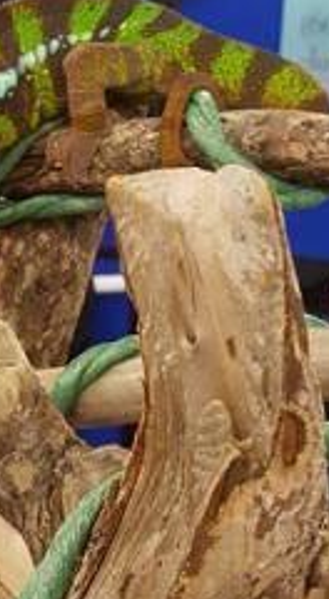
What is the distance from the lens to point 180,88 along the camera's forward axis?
2.13ft

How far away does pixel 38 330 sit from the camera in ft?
2.25

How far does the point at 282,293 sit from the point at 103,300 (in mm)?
1692

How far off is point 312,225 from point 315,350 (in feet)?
4.96

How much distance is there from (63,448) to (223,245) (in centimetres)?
17

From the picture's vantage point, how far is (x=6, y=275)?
67 cm

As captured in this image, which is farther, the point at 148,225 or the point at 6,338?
the point at 6,338

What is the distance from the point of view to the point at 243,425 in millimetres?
356

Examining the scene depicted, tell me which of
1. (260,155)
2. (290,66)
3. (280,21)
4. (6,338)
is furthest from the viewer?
(280,21)

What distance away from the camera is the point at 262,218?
365mm

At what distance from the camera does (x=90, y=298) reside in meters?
2.02

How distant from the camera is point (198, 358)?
356 mm

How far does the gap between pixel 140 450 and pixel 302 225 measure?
1659mm

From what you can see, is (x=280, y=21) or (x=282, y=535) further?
(x=280, y=21)

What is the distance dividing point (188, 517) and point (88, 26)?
505 millimetres

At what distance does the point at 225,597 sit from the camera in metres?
0.35

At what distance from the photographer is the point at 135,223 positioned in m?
0.37

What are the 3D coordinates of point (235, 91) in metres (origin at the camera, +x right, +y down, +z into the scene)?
(0.05, -0.15, 0.79)

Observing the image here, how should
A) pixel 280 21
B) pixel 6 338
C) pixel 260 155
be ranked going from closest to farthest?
1. pixel 6 338
2. pixel 260 155
3. pixel 280 21

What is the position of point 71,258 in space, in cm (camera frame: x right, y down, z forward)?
(-6, -2, 68)

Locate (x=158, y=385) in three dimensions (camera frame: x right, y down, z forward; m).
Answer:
(0.00, 0.03, 0.37)

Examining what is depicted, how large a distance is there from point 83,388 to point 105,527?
0.14 meters
